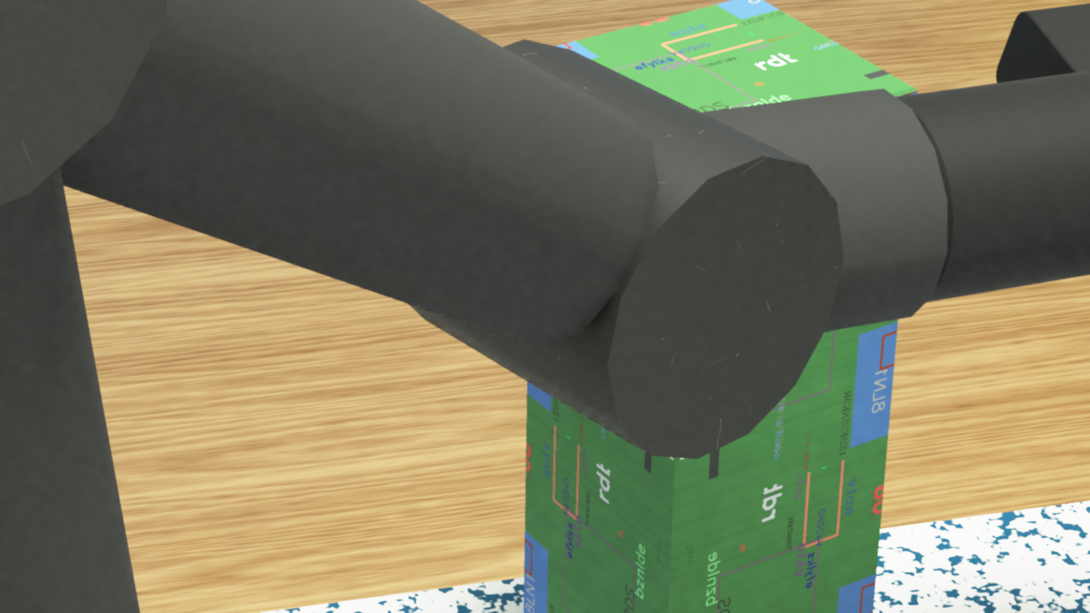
point x=246, y=243 z-depth ... 51.1 cm
sensor-to-point x=166, y=134 distance ... 45.5 cm
range to point x=897, y=470 ... 260.0 cm
distance from point x=901, y=363 to point x=166, y=134 ... 233.5 cm
measured distance point x=246, y=243 to point x=175, y=536 ... 200.9 cm
camera-to-point x=1078, y=169 distance ... 67.5 cm
more remote of point x=773, y=554 and point x=175, y=536 ... point x=175, y=536
point x=901, y=363 camera depth ... 275.7 cm
